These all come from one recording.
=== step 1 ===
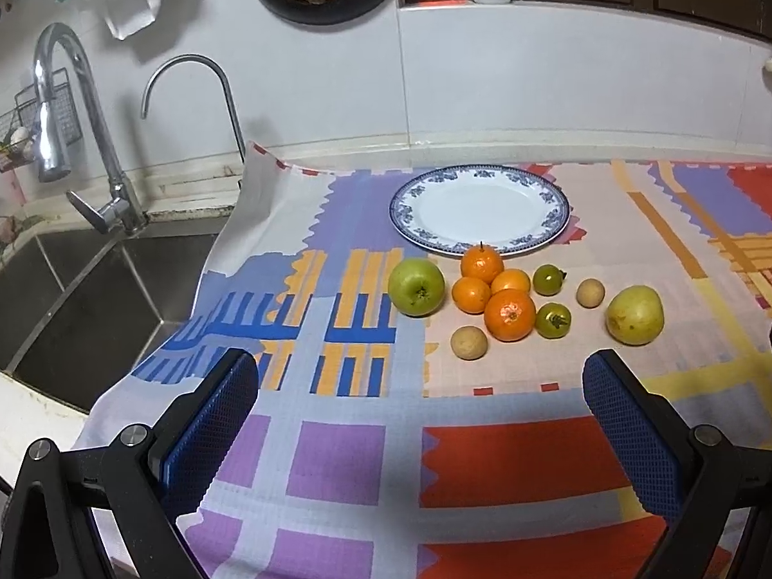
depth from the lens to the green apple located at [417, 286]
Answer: Approx. 32.4 cm.
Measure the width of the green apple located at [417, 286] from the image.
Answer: Approx. 4.9 cm.
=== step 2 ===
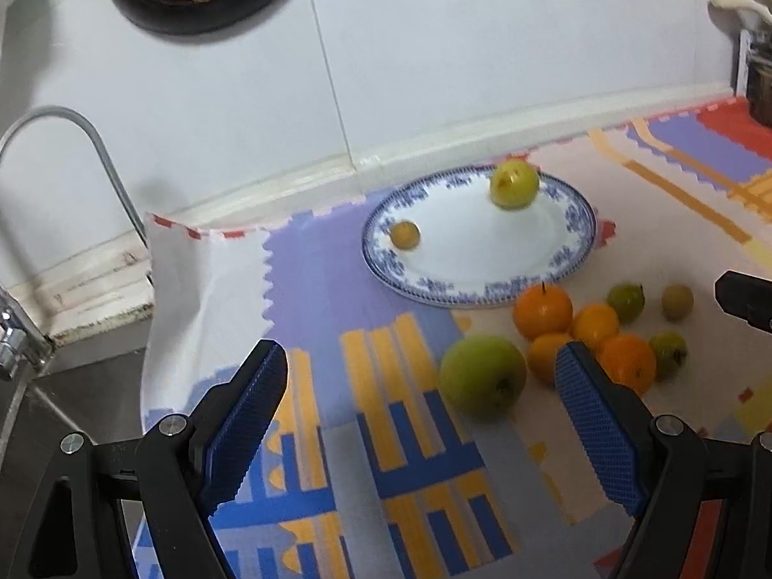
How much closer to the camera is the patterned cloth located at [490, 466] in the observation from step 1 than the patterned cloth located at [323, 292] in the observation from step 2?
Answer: 11.9 cm.
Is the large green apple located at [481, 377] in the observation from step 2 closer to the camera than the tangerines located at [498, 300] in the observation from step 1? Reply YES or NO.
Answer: YES.
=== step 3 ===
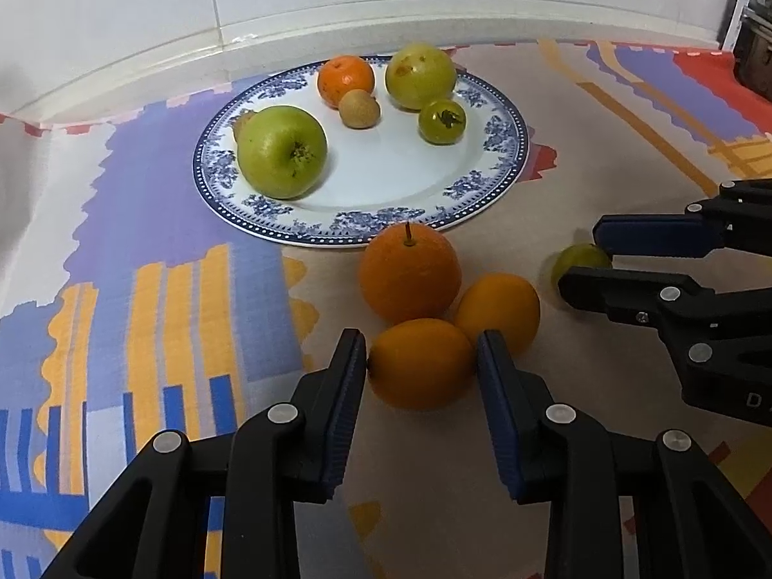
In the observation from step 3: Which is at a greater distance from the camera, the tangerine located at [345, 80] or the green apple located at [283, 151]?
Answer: The tangerine.
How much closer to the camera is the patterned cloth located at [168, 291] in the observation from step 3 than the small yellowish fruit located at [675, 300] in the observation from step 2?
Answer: 7.1 cm.
